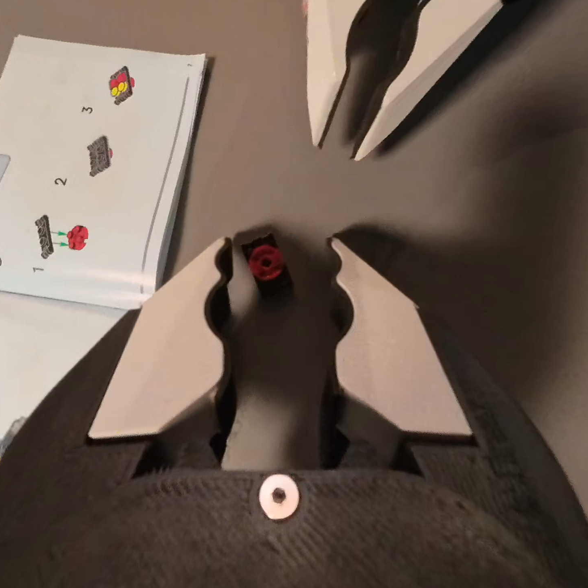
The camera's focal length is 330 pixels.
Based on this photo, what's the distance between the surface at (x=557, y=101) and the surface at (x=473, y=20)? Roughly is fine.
0.10 meters
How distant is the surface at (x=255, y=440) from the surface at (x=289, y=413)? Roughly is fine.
0.02 meters
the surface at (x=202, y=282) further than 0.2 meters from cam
nope
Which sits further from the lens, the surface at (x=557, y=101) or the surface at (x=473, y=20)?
the surface at (x=557, y=101)
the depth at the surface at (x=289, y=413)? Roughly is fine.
0.15 meters
